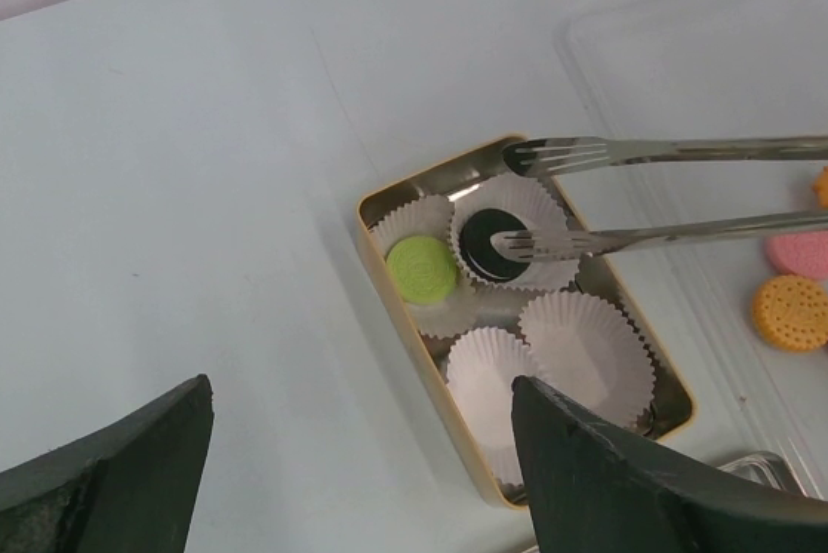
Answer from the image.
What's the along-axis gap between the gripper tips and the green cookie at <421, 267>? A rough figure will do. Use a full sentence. The approach-axis offset between the TCP and the green cookie at <421, 267> is 173 millimetres.
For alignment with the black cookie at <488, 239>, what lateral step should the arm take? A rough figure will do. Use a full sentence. Measured sideways from the fingers, the position of the black cookie at <488, 239> is 76 millimetres to the right.
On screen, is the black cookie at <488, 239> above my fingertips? Yes.
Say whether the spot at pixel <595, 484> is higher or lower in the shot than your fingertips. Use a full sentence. In the shot, the spot at pixel <595, 484> appears lower than the fingertips.
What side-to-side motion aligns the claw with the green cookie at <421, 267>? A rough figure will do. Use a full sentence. Compared with the fingertips, the green cookie at <421, 267> sits off to the side by 36 millimetres to the right.
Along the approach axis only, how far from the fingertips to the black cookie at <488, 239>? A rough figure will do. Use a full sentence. To be level with the black cookie at <488, 239>, the gripper must still advance 182 millimetres.
